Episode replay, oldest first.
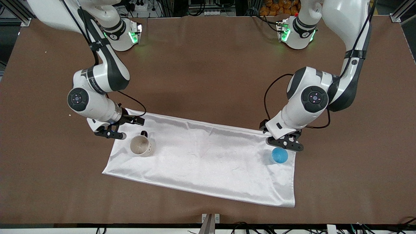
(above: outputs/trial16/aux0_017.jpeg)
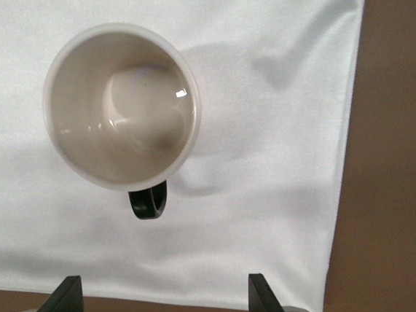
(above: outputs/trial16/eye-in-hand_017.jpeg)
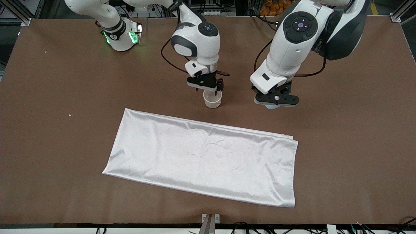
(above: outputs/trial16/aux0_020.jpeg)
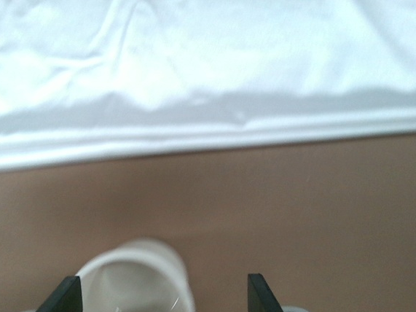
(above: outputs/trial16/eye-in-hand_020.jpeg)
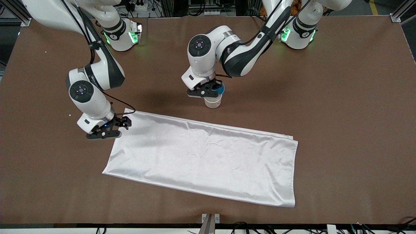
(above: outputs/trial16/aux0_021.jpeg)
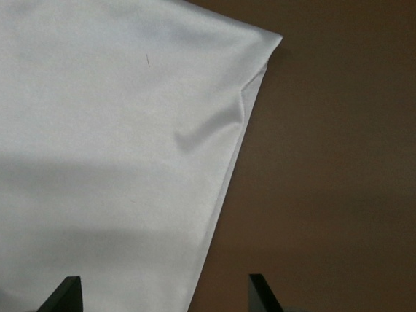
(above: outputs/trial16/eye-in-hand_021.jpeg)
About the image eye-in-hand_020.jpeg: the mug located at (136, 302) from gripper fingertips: 13.5 cm
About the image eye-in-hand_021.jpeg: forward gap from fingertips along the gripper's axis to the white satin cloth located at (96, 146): 10.6 cm
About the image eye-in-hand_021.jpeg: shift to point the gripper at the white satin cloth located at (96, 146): Left: 7.0 cm, up: 7.6 cm
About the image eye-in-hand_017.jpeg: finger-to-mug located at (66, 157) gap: 10.3 cm
